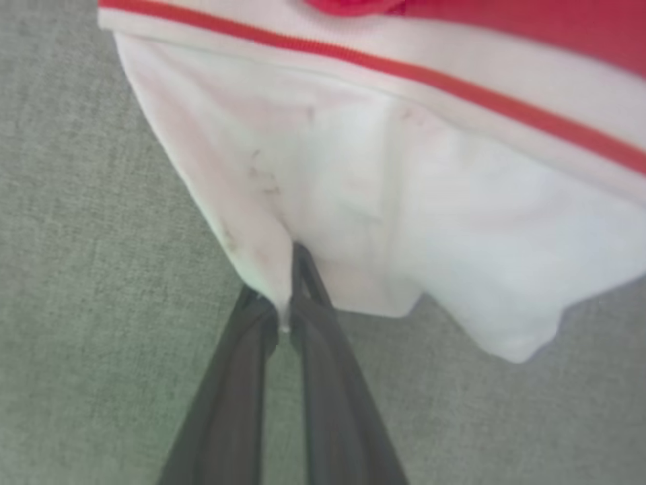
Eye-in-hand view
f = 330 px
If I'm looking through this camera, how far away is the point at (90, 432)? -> 9.9cm
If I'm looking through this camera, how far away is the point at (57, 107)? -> 9.0cm
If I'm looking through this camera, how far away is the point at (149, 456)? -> 10.1cm
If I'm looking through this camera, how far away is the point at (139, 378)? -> 9.8cm
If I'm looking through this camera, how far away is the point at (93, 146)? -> 9.1cm
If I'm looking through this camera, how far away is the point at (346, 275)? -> 9.9cm
